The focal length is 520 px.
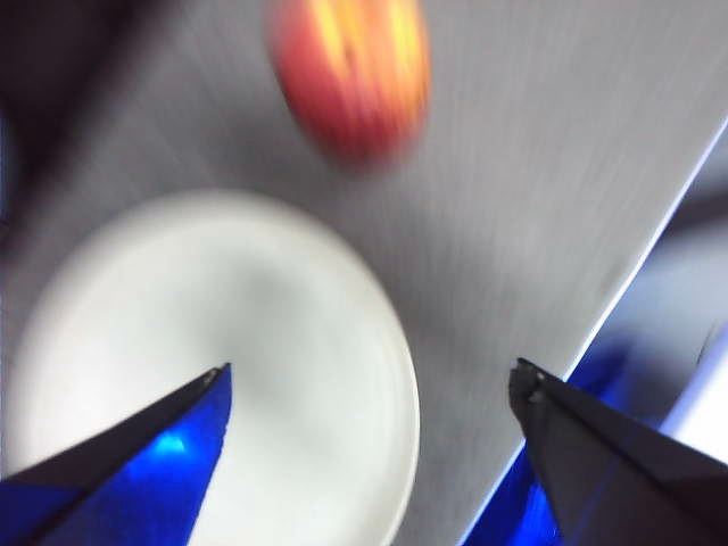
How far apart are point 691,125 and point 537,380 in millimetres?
200

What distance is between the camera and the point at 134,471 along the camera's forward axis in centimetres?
8.6

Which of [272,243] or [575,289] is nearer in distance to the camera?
[575,289]

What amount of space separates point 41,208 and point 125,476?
0.953 feet

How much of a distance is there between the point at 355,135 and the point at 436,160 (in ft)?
0.15

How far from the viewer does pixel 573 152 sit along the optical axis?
260 mm

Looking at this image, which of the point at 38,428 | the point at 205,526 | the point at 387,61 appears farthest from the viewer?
the point at 38,428

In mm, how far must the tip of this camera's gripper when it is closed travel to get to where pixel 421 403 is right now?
129

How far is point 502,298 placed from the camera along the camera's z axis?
25.6 centimetres

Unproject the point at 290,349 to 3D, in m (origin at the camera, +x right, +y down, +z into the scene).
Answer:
(-0.042, 0.039, 0.266)

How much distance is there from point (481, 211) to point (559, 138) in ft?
0.17

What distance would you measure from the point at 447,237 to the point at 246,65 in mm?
160

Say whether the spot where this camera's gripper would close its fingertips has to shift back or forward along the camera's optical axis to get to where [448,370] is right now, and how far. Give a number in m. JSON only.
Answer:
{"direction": "forward", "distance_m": 0.123}

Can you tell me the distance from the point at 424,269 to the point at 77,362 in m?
0.20

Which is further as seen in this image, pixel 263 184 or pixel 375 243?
pixel 263 184

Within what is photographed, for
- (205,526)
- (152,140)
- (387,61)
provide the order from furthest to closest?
(152,140) > (205,526) > (387,61)

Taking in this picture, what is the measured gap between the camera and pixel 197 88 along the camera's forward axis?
1.025ft

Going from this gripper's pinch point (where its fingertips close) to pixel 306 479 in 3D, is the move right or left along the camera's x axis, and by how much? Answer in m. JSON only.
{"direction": "left", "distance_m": 0.032}

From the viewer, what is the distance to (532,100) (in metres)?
0.27

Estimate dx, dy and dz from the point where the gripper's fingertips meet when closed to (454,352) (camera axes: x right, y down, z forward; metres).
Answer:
(0.041, 0.012, 0.124)

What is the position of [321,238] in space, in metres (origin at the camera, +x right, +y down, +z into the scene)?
(-0.027, -0.019, 0.275)

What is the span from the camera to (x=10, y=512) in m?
0.06

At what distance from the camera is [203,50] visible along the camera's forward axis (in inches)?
12.38

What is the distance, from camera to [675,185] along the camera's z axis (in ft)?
0.81

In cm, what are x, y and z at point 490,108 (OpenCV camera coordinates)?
(6.2, -8.7, 27.2)

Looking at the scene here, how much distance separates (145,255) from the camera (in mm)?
284

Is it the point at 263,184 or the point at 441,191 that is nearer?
the point at 441,191
